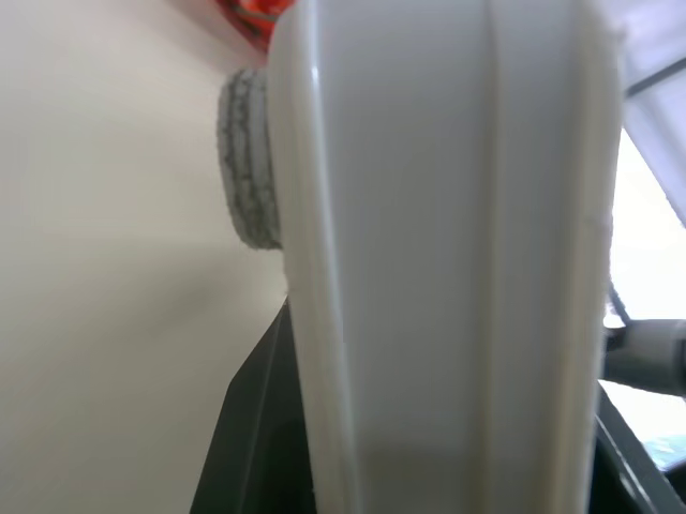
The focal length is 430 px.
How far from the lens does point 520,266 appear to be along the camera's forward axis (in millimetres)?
55

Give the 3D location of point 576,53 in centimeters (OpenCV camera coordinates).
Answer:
(2.7, -2.4, 4.9)

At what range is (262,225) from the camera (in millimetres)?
60

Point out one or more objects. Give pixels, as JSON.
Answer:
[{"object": "white box", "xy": [449, 258]}, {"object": "grey ribbed disc", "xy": [249, 160]}]

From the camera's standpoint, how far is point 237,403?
0.06 m

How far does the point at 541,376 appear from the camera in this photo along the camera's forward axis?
0.06m

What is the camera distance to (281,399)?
0.207ft

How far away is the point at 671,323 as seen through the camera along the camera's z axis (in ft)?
1.19

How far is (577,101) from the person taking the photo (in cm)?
5.0

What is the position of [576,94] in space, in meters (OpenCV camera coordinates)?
(0.028, -0.020, 0.050)

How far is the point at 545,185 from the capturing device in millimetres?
53
